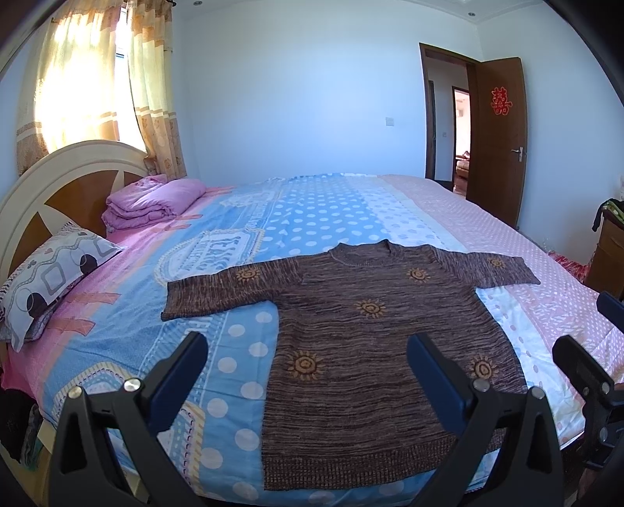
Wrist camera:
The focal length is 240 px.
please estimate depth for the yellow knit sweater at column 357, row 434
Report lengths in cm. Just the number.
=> Yellow knit sweater not found
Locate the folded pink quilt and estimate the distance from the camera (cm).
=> column 152, row 203, 94.9cm
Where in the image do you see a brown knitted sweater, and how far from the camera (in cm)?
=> column 351, row 343, 33.7cm
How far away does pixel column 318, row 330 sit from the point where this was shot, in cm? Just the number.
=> 37.2
